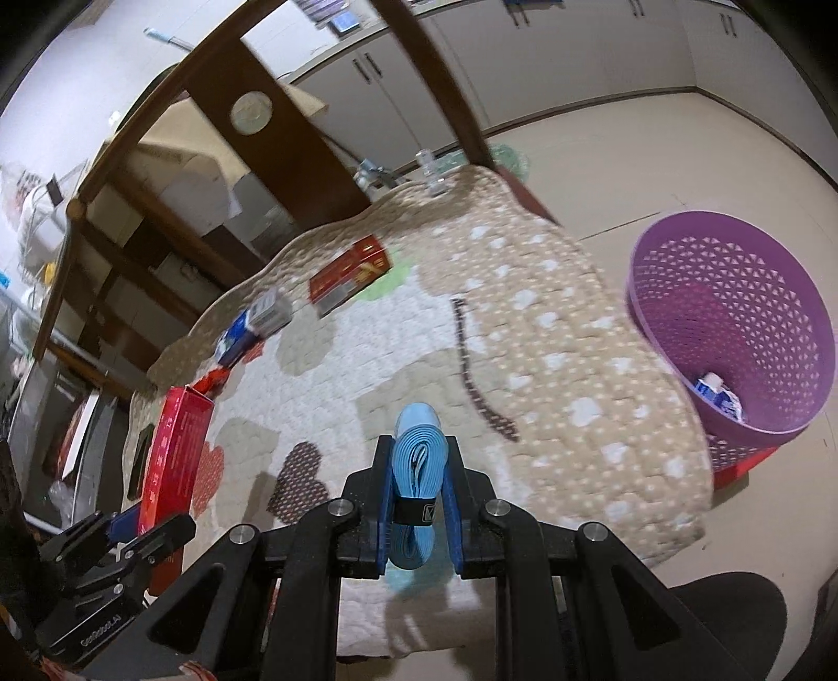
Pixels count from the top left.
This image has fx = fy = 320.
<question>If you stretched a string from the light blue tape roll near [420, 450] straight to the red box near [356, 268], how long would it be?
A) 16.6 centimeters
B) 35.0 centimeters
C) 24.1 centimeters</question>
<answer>C)</answer>
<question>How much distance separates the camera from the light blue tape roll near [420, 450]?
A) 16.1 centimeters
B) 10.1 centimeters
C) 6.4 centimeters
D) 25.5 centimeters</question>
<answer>B)</answer>
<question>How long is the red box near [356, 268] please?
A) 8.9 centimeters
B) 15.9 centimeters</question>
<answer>A)</answer>
